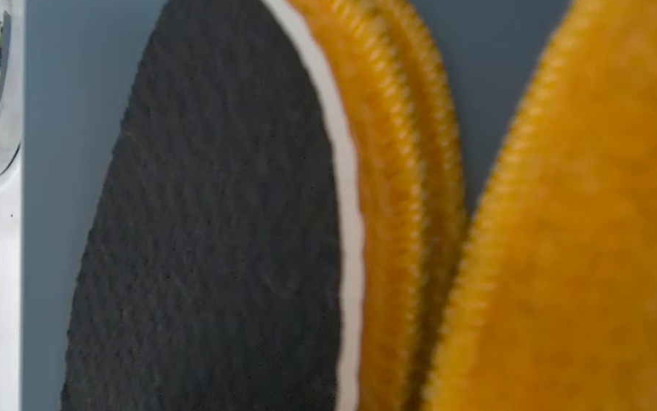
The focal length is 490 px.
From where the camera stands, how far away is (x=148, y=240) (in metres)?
0.088

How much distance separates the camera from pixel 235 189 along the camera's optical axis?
0.074 metres

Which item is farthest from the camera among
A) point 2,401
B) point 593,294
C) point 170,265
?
point 2,401

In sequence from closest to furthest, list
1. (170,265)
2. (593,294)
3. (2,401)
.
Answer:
1. (593,294)
2. (170,265)
3. (2,401)

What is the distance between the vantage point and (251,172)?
0.072m

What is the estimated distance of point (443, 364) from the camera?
2.72 inches

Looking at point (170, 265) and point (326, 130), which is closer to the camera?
point (326, 130)

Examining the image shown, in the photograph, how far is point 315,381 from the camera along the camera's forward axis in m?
0.066

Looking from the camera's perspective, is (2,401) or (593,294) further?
(2,401)

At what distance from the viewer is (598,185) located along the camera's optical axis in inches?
2.43

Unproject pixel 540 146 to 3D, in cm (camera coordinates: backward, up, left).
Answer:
(-6.5, 0.6, -2.3)

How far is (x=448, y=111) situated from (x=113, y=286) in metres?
0.070

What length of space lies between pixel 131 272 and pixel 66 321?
4.3cm

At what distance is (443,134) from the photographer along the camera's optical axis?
0.271ft

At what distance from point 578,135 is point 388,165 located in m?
0.020

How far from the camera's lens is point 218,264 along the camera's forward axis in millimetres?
77

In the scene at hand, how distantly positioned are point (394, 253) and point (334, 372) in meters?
0.017

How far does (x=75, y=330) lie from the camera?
0.108 meters

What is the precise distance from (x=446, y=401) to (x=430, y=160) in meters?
0.032

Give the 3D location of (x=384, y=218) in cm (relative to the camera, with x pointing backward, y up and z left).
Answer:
(-6.8, -0.2, -0.6)

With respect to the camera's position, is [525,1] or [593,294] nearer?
[593,294]

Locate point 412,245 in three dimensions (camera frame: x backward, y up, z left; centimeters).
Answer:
(-7.0, -0.5, -1.0)

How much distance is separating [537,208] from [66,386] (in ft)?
0.356
